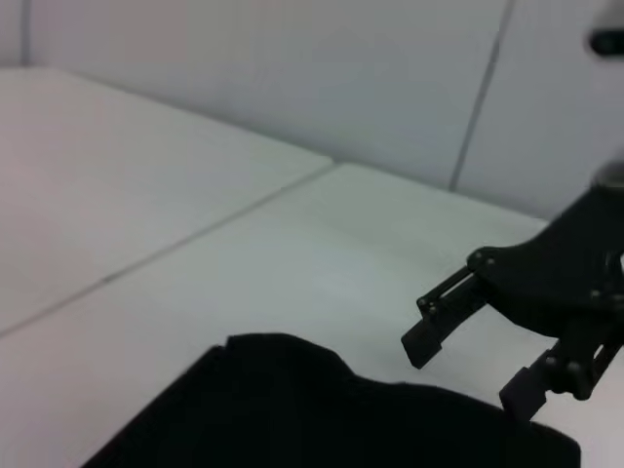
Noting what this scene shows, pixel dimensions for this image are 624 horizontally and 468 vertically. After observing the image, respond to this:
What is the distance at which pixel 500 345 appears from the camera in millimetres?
482

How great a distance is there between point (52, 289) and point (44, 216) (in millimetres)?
123

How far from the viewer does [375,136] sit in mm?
865

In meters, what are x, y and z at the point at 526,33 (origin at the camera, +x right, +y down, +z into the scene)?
(0.276, -0.256, 0.750)

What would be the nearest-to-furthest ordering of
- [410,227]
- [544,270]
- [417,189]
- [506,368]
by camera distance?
[544,270] → [506,368] → [410,227] → [417,189]

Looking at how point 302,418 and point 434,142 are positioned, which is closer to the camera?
point 302,418

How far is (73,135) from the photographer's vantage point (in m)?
0.75

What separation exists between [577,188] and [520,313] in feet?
1.83

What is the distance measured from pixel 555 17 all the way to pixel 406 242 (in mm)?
351

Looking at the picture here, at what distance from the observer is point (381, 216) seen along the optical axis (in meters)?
0.70

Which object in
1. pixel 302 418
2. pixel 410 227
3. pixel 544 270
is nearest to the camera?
pixel 544 270

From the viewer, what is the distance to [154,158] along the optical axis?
729 millimetres

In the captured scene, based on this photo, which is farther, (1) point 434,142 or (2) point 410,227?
(1) point 434,142

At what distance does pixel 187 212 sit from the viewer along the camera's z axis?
1.996 ft

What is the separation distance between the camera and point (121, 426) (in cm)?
33.5

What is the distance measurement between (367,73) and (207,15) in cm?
26.1

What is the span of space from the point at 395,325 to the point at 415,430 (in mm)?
148

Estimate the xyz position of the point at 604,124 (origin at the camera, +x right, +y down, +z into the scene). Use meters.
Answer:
(0.374, -0.142, 0.752)

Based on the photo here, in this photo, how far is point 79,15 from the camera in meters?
0.97

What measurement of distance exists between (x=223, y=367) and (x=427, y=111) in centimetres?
56.5

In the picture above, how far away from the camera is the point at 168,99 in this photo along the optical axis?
3.175 feet

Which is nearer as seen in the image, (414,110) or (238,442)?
(238,442)

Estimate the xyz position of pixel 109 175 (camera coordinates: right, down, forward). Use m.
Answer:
(-0.213, -0.068, 0.652)
